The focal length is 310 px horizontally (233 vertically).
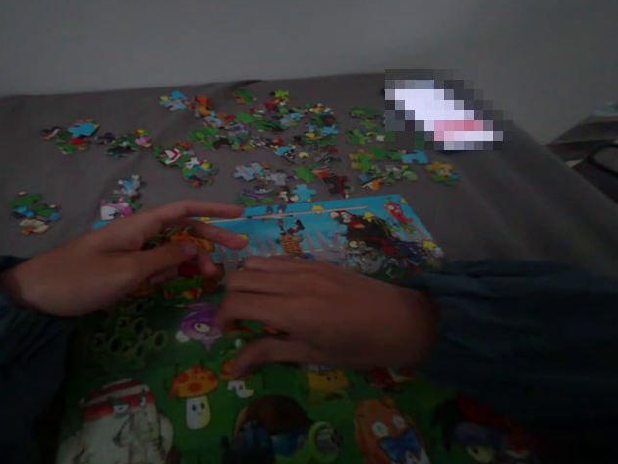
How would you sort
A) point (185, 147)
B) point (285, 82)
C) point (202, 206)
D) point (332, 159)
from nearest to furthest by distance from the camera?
1. point (202, 206)
2. point (185, 147)
3. point (332, 159)
4. point (285, 82)

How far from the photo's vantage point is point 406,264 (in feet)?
0.998

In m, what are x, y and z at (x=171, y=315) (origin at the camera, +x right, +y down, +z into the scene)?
(-0.101, 0.081, 0.233)

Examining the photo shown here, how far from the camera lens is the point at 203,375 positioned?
22.2 cm

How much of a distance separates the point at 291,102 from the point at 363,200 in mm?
211

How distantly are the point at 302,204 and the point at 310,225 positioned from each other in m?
0.031

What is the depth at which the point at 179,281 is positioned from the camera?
0.249 meters

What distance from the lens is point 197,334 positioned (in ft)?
0.758

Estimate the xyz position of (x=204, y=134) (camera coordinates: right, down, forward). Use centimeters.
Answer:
(-12.1, -15.2, 33.7)

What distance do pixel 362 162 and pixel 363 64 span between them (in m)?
0.246

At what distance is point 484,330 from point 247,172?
0.241m

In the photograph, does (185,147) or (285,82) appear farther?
(285,82)

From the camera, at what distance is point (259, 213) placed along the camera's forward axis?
0.984 ft

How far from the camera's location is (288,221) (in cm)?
30.2

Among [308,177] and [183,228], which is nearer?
[183,228]

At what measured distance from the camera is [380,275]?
0.294m

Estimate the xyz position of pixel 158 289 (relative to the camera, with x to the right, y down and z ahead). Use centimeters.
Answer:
(-11.8, 6.0, 24.3)

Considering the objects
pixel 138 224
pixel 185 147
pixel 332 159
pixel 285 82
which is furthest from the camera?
pixel 285 82

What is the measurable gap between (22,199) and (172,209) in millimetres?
193

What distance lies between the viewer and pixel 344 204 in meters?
0.326

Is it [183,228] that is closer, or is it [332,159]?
[183,228]

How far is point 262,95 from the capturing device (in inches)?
15.39

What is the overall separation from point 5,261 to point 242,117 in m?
0.319
